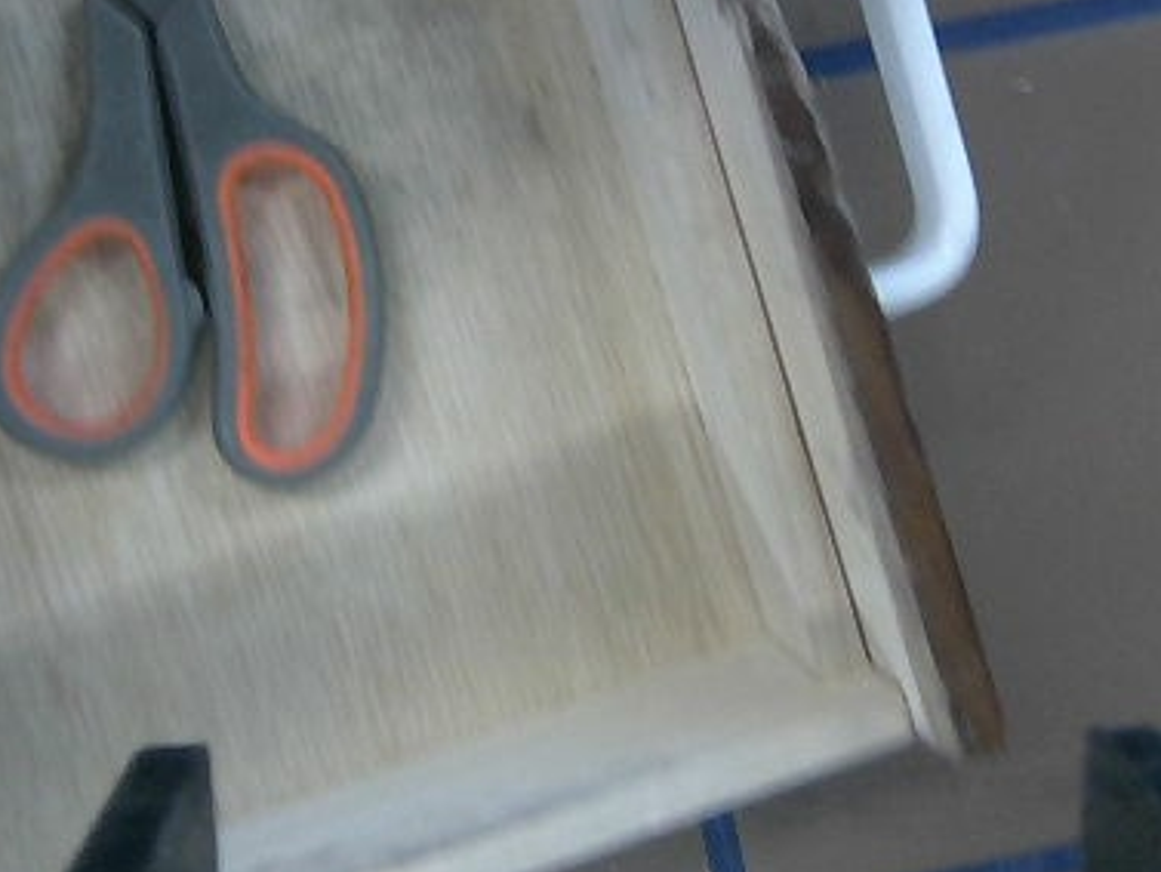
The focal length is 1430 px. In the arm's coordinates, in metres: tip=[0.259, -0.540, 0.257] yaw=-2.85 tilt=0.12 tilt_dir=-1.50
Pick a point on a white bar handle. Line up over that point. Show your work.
White bar handle: pixel (940, 244)
Spot straight below the gripper: (579, 531)
Error right in the image ≈ 0.069 m
Error up in the image ≈ 0.059 m
Image right, in the arm's axes = (cos(yaw), sin(yaw)) = (cos(-2.85), sin(-2.85)) = (-0.958, -0.287)
Image up, in the arm's axes = (-sin(yaw), cos(yaw)) = (0.287, -0.958)
Move = error right * image right + error up * image up = 0.069 * (-0.958, -0.287) + 0.059 * (0.287, -0.958) = (-0.049, -0.076) m
Goal = tip + move = (0.259, -0.540) + (-0.049, -0.076) = (0.210, -0.616) m
Distance to move = sqrt((-0.049)^2 + (-0.076)^2) = 0.090 m
Lined up to begin with (within 0.02 m)? 0.090 >= 0.02, so no
